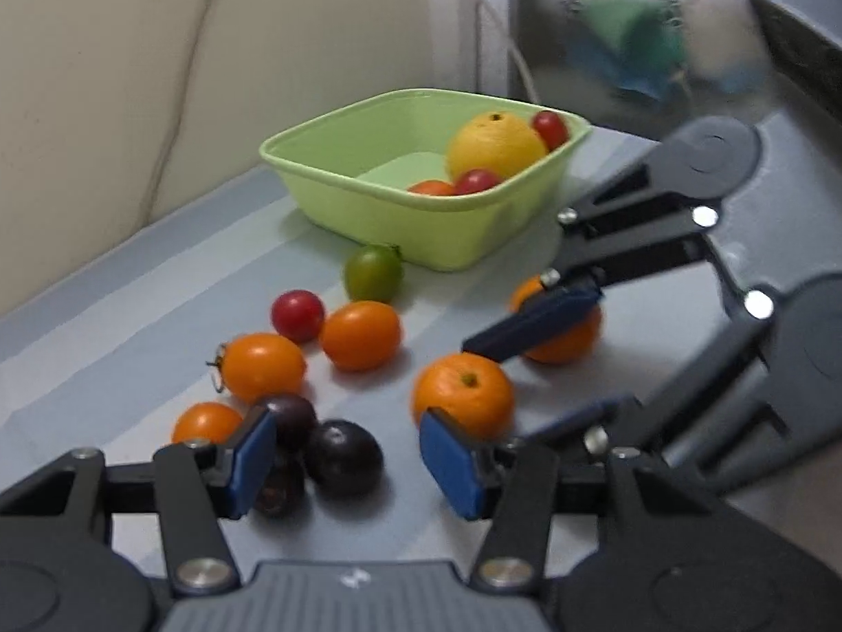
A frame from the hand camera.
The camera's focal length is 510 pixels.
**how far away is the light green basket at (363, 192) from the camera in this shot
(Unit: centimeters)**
Approx. 25.6 centimeters

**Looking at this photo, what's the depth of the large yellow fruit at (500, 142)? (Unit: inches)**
Approx. 11.4 inches

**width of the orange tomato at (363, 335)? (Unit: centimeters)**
Approx. 3.5 centimeters

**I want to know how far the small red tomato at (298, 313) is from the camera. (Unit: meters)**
Approx. 0.238 meters

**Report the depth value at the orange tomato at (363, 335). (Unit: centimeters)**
Approx. 21.4 centimeters

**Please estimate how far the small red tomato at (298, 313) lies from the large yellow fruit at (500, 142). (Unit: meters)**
Approx. 0.161 meters

